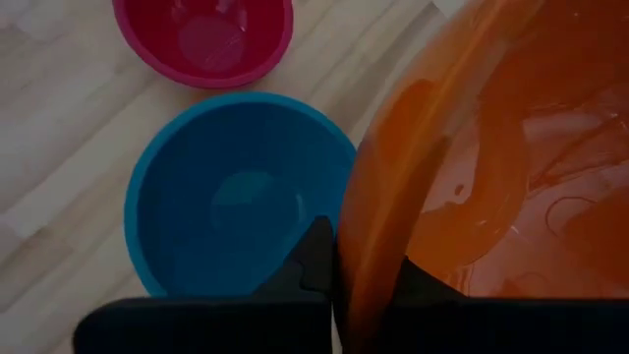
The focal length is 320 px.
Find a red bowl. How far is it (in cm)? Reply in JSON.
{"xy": [212, 42], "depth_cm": 25.9}
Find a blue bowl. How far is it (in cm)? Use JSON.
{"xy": [241, 172], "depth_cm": 25.5}
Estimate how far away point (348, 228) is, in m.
0.08
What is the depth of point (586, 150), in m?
0.14
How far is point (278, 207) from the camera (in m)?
0.27
